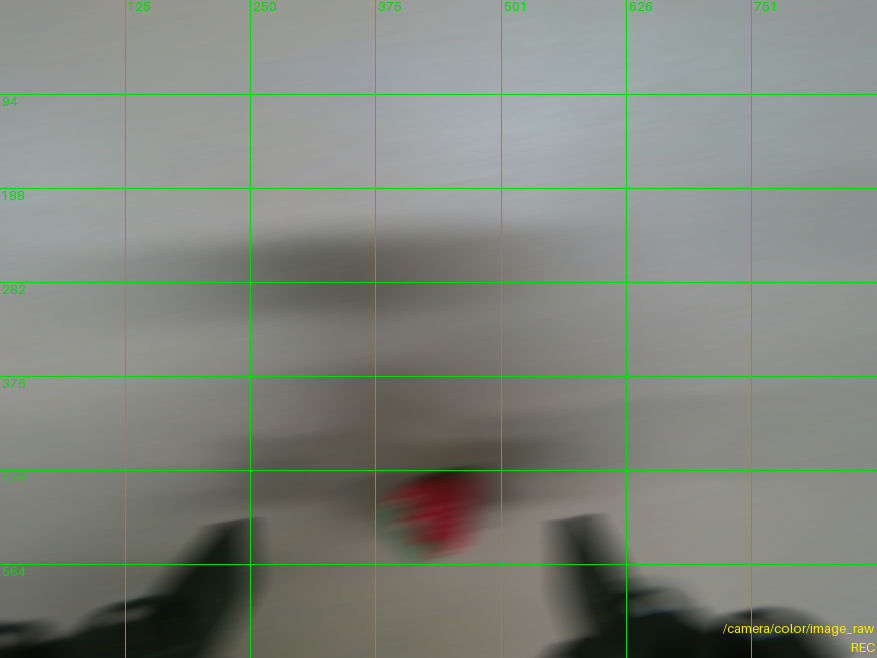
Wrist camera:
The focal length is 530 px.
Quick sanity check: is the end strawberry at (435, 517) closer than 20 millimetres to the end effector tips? no
